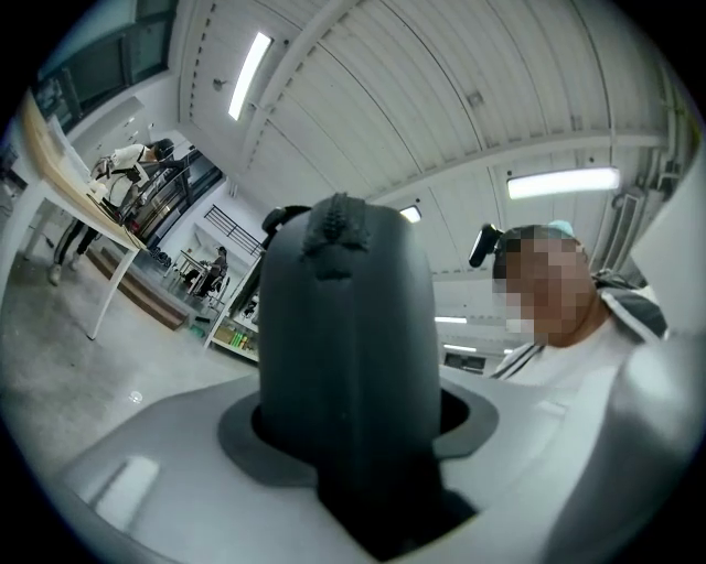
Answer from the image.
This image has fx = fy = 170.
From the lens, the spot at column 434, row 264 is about two hundred eighty-eight centimetres away.
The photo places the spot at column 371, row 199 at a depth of two hundred eleven centimetres.
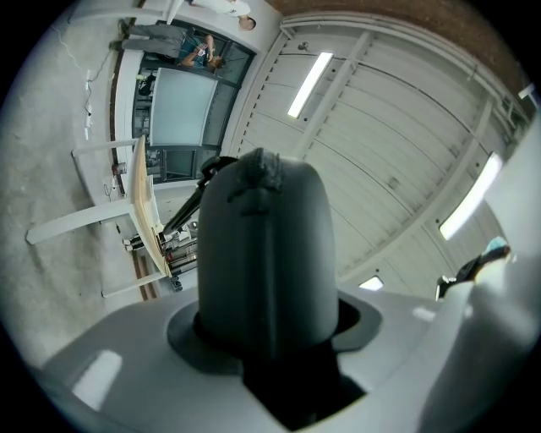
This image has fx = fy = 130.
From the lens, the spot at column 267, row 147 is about two hundred seven centimetres away.
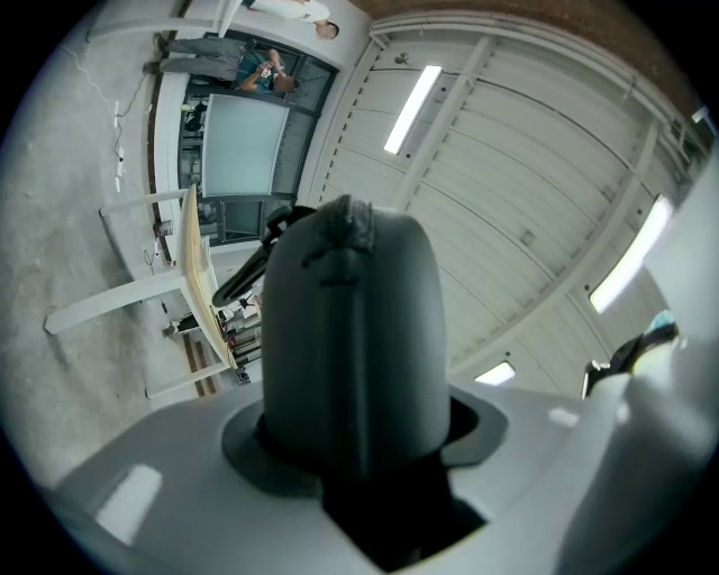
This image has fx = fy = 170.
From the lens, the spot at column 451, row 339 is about one hundred eighty centimetres away.
